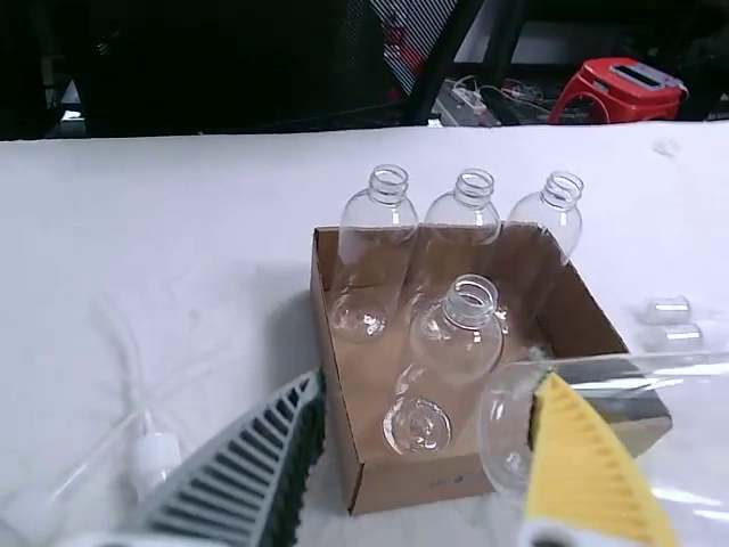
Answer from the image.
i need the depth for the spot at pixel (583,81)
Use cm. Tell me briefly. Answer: Maybe 155.4 centimeters.
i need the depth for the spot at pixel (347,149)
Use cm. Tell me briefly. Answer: Maybe 46.7 centimeters.
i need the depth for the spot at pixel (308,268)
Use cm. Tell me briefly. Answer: Maybe 35.8 centimeters.
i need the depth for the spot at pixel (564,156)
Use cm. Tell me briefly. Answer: Maybe 50.8 centimeters.
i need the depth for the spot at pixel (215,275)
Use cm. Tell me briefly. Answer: Maybe 34.3 centimeters.
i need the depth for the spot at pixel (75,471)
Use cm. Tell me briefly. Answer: Maybe 24.7 centimeters.
